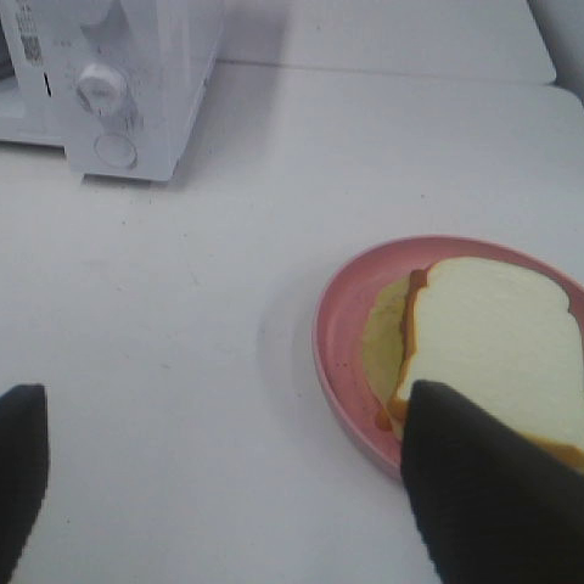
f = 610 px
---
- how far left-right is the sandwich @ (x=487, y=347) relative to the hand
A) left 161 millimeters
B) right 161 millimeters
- B
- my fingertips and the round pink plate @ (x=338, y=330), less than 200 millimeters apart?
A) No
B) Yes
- A
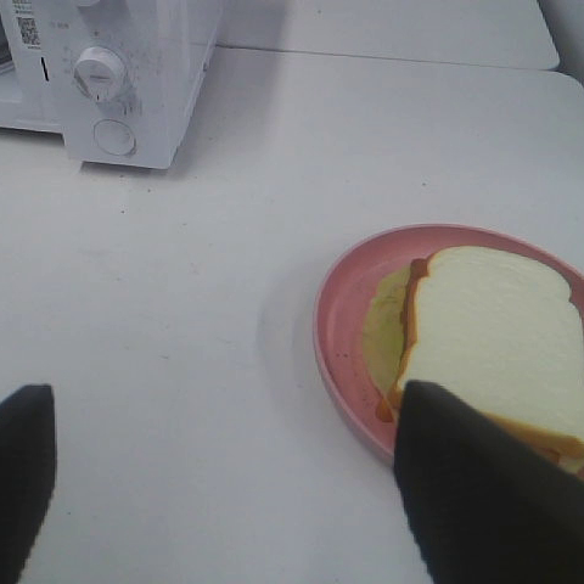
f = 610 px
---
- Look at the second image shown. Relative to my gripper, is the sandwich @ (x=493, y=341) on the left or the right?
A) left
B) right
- B
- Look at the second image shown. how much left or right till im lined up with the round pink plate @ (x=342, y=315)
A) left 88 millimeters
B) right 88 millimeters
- B
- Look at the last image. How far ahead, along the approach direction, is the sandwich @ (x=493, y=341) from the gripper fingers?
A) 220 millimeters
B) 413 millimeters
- A
